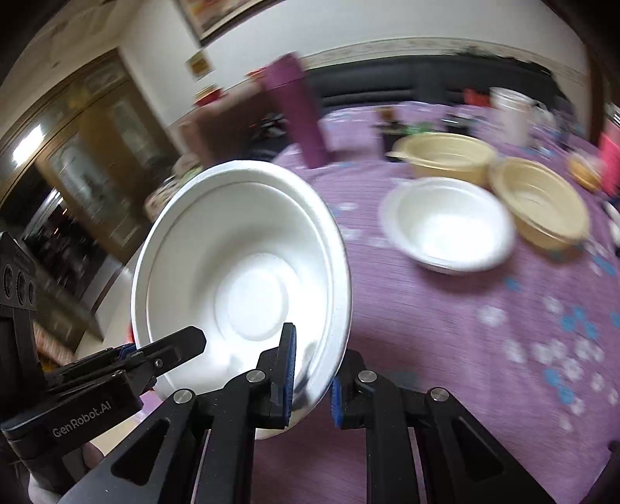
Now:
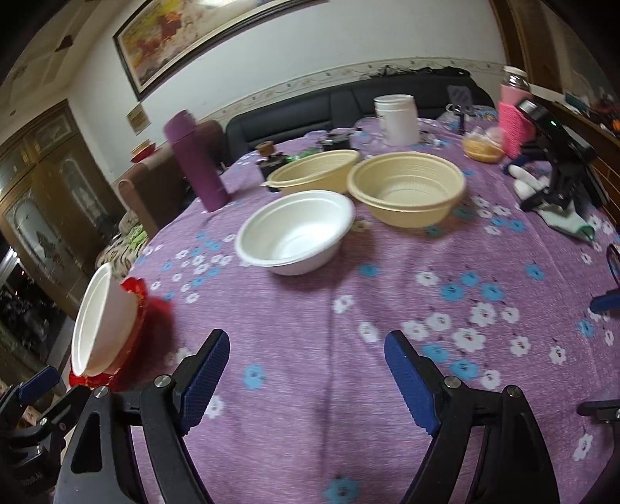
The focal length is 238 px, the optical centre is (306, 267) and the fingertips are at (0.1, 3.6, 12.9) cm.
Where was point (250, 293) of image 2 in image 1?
[388, 282]
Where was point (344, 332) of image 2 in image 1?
[492, 346]
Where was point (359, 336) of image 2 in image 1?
[505, 353]
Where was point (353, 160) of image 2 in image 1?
[489, 155]
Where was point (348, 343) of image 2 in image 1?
[497, 359]
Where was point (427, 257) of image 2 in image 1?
[552, 282]
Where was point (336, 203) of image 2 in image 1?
[488, 204]
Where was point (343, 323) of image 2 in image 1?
[492, 337]
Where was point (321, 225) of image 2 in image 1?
[467, 222]
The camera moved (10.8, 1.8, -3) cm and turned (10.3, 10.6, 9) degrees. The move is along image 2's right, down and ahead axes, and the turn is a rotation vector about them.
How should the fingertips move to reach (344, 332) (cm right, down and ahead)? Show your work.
In image 1: (492, 346)
Lens distortion: too large to triangulate
Estimated depth ≈ 19.3 cm
Right of the camera ≈ 3.2 cm
Down from the camera ≈ 5.5 cm
From the fingertips = (right, down, depth) - fingertips = (3.2, 5.5, 19.3) - (0.1, 3.6, 12.9) = (3.1, 1.9, 6.4) cm
Between the fingers? no
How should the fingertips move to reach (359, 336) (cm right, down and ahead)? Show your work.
In image 1: (505, 353)
Lens distortion: too large to triangulate
Estimated depth ≈ 18.6 cm
Right of the camera ≈ 4.3 cm
Down from the camera ≈ 5.7 cm
From the fingertips = (right, down, depth) - fingertips = (4.3, 5.7, 18.6) - (0.1, 3.6, 12.9) = (4.2, 2.1, 5.7) cm
Between the fingers? no
